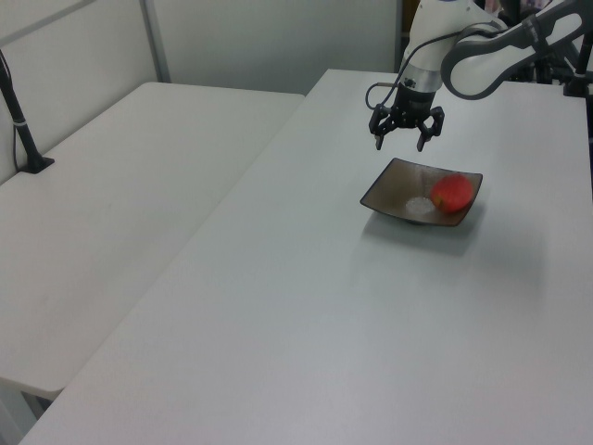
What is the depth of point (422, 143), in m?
1.214
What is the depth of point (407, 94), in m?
1.101
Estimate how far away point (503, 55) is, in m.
0.903
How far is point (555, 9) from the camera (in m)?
0.851
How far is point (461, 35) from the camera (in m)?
0.981
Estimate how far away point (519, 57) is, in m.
0.900
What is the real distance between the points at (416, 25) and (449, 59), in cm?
11.0
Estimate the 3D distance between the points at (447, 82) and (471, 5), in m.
0.143
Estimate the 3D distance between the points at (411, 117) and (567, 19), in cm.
36.6
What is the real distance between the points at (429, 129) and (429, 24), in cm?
26.7
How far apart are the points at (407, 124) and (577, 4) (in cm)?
40.4
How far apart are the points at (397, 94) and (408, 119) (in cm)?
6.3
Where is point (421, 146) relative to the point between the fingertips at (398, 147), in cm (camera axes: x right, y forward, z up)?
4.6, -1.1, 0.1
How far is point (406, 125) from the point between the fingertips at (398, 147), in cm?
6.9
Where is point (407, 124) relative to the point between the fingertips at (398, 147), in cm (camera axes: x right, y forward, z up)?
0.7, -5.9, 4.0
